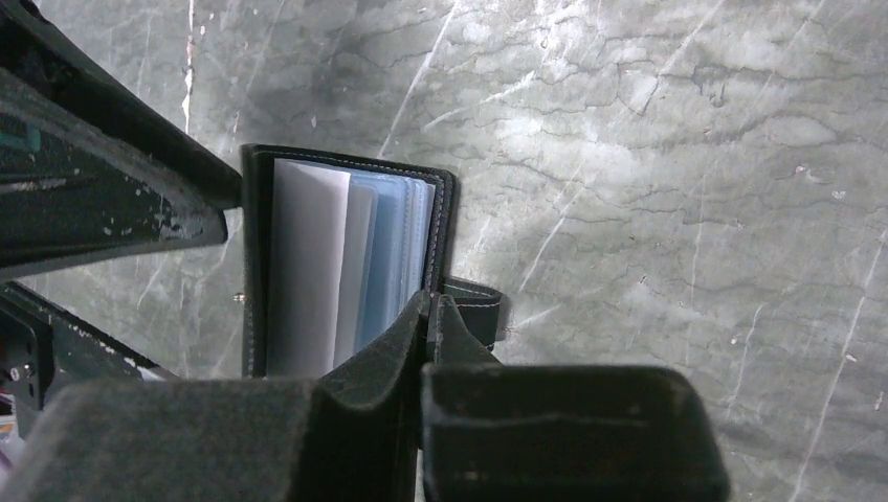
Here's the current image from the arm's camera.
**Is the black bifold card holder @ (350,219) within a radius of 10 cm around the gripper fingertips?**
Yes

